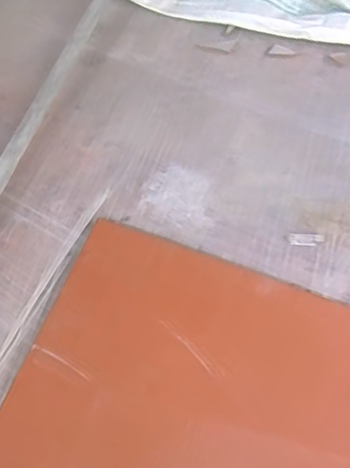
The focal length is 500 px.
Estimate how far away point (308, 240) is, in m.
0.698
